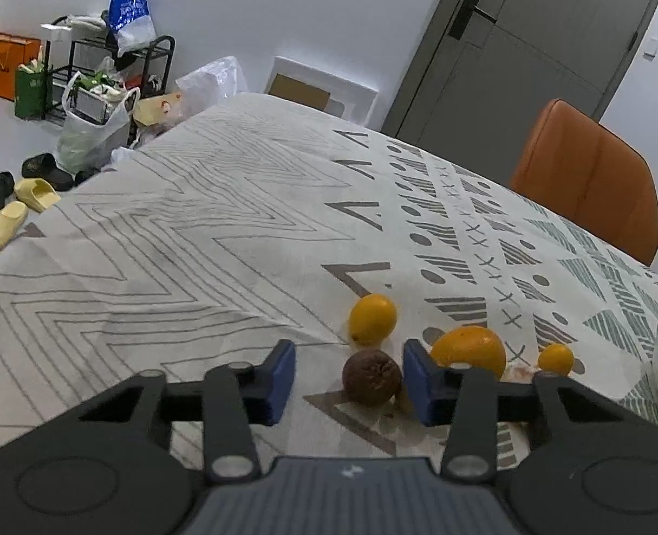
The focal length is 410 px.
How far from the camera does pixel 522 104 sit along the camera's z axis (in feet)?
4.824

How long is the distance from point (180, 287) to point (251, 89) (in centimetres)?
161.5

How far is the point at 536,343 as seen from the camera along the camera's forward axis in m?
0.249

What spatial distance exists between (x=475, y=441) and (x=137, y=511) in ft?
0.194

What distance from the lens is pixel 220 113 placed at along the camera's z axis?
0.368 m

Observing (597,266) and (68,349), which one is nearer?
(68,349)

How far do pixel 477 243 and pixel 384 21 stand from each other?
140.8 cm

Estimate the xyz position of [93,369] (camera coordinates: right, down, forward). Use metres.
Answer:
(-0.093, 0.041, 0.136)

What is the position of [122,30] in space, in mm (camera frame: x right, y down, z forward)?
(-850, -937, 1261)

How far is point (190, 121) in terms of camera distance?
33.6 centimetres

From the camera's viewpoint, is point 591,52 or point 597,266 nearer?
point 597,266

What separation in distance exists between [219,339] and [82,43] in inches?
73.85

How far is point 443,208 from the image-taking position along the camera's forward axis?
361 millimetres

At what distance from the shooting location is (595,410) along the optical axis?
0.240 ft

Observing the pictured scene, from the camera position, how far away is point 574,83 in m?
1.369

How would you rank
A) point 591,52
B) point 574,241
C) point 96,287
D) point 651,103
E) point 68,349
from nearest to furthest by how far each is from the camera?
point 68,349 < point 96,287 < point 574,241 < point 651,103 < point 591,52

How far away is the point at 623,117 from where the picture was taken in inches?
49.97

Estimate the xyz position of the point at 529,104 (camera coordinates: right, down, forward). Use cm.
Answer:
(85.3, -69.2, 146.6)

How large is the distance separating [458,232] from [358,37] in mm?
1401

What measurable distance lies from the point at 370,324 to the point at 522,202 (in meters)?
0.380

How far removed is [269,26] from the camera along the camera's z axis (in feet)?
4.660

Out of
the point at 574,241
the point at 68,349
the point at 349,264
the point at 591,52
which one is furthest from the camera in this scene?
the point at 591,52

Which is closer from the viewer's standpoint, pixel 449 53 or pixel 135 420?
pixel 135 420
